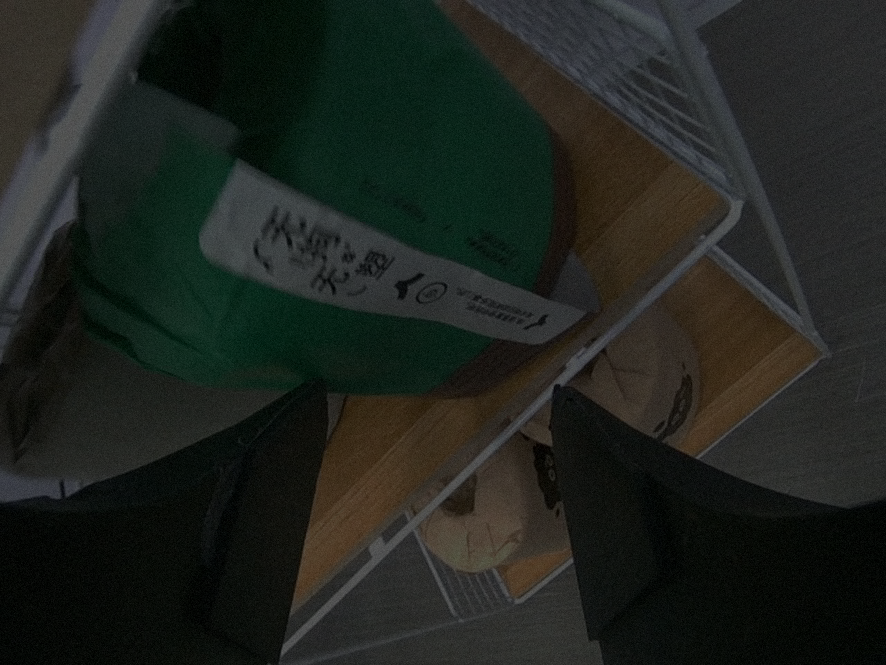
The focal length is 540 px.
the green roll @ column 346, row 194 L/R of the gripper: left
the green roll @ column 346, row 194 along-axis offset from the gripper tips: 1.1 centimeters
